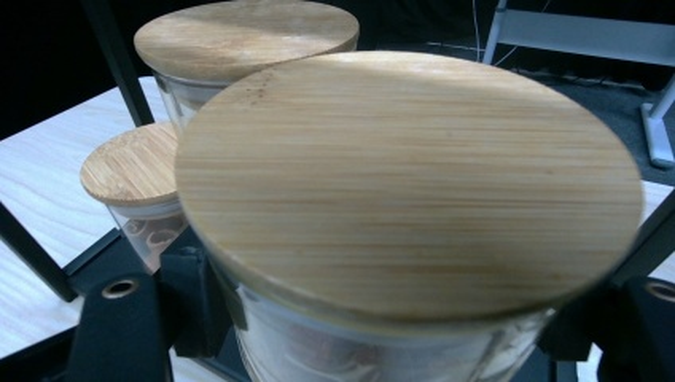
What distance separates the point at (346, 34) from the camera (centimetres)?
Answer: About 9.3cm.
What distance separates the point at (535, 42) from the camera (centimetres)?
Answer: About 156.2cm.
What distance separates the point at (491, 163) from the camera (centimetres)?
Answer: About 6.5cm.
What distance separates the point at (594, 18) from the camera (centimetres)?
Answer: About 143.1cm.
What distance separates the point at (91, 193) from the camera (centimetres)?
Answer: About 15.0cm.
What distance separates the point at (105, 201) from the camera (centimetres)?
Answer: About 15.0cm.
